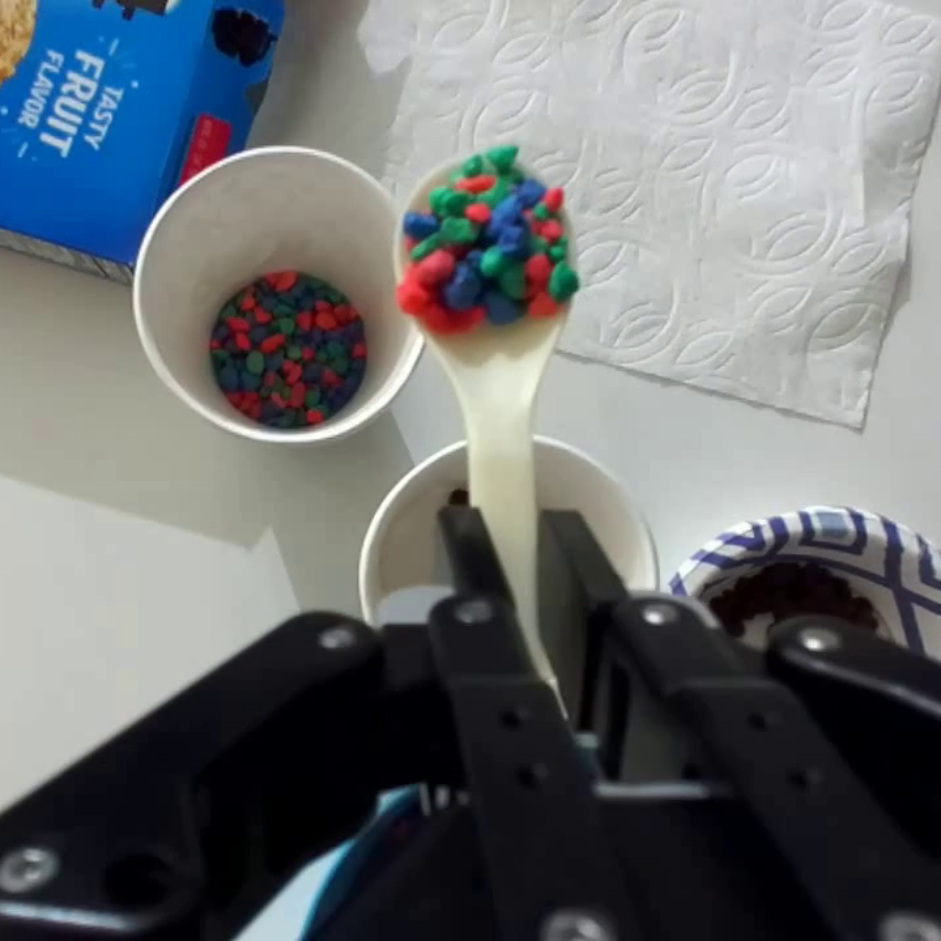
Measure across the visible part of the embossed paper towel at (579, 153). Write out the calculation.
Real size ≈ 22.0 cm
Edges: (396, 115), (908, 222)
Size in pixels = √((908 − 396)² + (222 − 115)²) = 523 px
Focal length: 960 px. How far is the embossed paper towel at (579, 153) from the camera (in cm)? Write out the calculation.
Depth = focal length × real size ÷ size in pixels = 960 × 22.0 ÷ 523 = 40.4 cm
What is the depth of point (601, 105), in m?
0.403
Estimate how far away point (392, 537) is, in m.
0.287
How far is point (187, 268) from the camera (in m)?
0.320
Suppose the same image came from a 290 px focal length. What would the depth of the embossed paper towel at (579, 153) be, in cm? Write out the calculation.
Depth = focal length × real size ÷ size in pixels = 290 × 22.0 ÷ 523 = 12.2 cm
